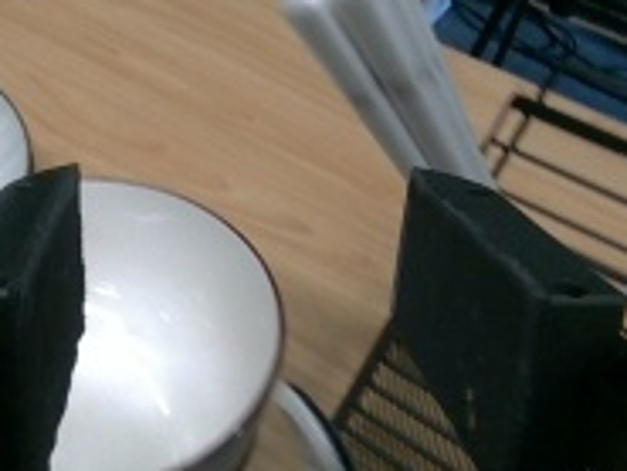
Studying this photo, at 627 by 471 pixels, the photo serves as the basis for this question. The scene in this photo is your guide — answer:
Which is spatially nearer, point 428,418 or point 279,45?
point 428,418

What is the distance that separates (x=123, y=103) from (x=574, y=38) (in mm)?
1912

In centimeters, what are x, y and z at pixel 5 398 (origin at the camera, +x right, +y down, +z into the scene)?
(-3.0, 1.6, 6.8)

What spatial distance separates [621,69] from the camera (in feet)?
6.68

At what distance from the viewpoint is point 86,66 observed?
1.414 feet

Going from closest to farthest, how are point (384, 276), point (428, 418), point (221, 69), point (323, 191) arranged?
point (428, 418), point (384, 276), point (323, 191), point (221, 69)

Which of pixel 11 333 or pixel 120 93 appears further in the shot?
pixel 120 93

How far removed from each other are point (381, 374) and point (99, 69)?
246 millimetres

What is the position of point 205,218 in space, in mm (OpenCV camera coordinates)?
(-36, -6, 238)

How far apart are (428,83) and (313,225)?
0.780 ft

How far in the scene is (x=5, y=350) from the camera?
67 millimetres

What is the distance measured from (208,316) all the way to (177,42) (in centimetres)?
29.9

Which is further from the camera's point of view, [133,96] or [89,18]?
[89,18]

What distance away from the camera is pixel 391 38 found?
0.456 ft

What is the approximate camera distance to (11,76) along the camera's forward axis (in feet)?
1.32

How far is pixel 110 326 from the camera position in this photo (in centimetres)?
23.1

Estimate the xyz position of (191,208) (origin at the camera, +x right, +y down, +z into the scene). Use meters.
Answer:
(-0.040, -0.009, 0.240)

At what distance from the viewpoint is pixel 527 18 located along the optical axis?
2122mm

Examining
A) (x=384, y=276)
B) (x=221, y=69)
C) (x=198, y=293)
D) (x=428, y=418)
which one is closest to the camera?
(x=198, y=293)

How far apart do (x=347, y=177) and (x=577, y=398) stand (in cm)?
35.3

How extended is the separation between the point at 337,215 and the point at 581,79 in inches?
67.63

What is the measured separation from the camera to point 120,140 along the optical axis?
39.2 centimetres

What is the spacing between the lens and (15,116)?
323 millimetres
